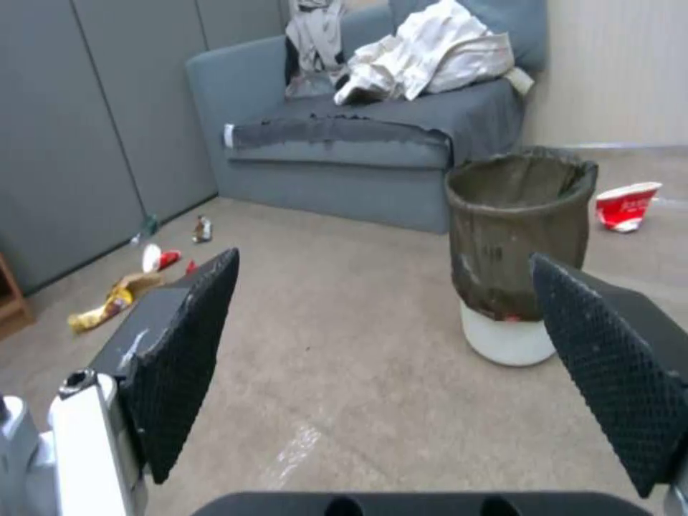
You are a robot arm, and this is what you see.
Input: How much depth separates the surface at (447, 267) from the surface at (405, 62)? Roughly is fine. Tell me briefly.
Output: Approximately 33cm.
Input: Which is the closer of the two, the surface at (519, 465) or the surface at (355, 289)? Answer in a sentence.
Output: The surface at (519, 465) is the nearer one.
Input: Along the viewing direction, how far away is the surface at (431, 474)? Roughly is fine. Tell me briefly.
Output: 55cm.
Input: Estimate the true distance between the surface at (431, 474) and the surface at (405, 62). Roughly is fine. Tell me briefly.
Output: About 113cm, straight-line.
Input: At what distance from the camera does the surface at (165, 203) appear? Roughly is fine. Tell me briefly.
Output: Roughly 184cm.
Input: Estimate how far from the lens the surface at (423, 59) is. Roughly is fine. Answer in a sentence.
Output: The surface at (423, 59) sits about 127cm away.
